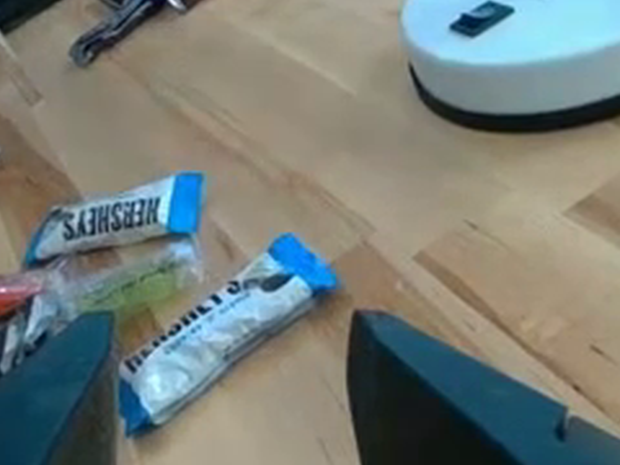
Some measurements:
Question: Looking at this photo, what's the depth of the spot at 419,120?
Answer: The spot at 419,120 sits about 375 mm away.

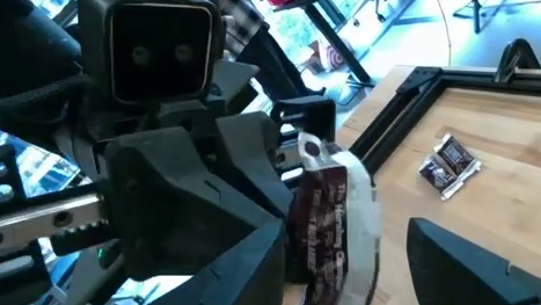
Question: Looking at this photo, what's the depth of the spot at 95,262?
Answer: The spot at 95,262 sits about 1084 mm away.

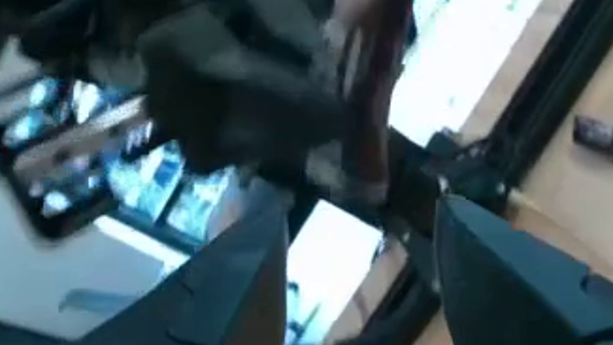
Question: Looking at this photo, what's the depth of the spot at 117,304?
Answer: The spot at 117,304 sits about 3275 mm away.

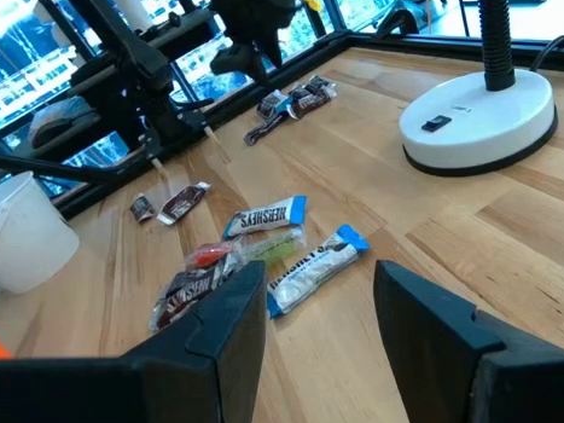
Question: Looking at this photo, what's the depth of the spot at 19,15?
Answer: The spot at 19,15 sits about 3035 mm away.

